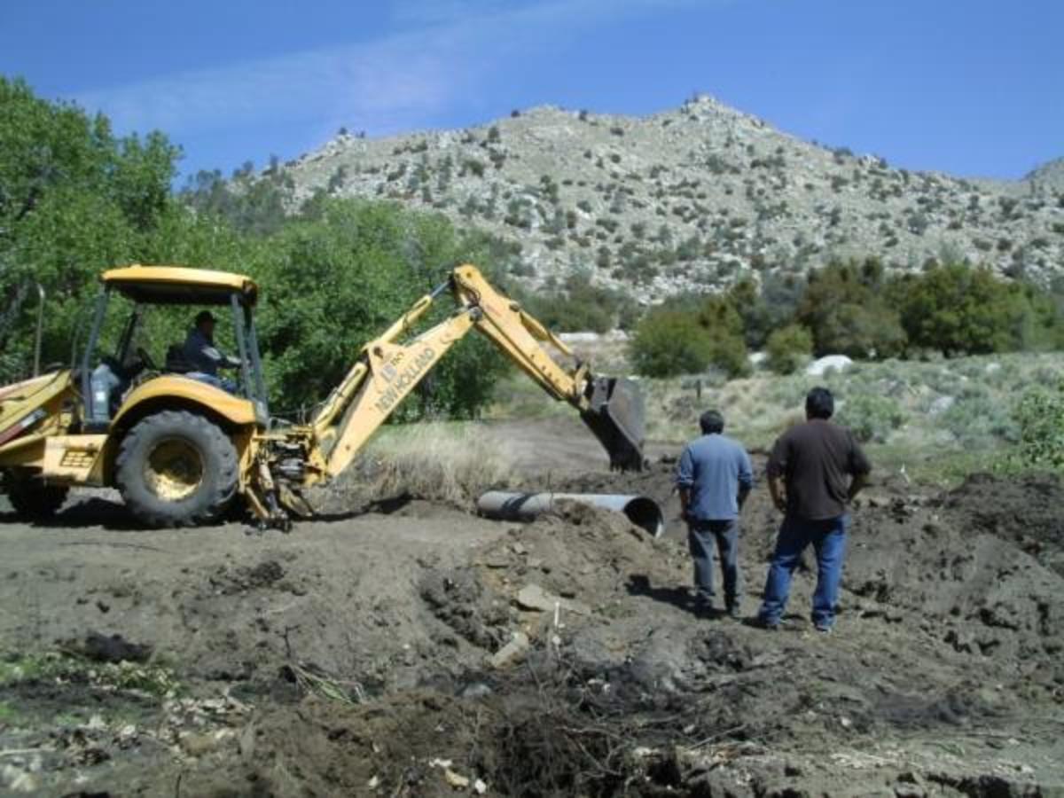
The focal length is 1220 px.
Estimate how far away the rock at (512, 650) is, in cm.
938.3
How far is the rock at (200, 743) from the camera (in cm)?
665.2
